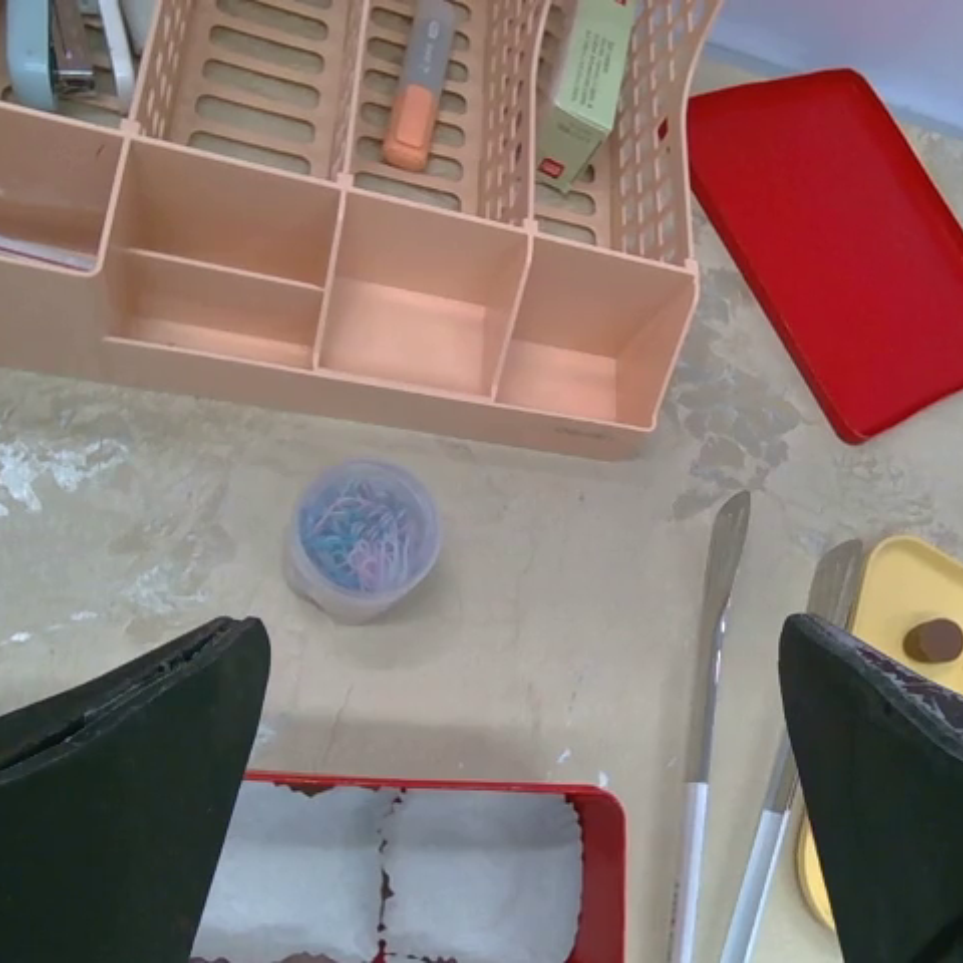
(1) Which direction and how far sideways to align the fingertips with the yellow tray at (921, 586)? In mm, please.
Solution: Right by 217 millimetres
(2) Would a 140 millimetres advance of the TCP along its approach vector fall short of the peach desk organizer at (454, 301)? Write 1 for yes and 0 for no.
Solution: 1
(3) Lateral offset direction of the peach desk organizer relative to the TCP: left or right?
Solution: Left
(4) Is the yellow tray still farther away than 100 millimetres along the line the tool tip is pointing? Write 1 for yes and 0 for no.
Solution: 1
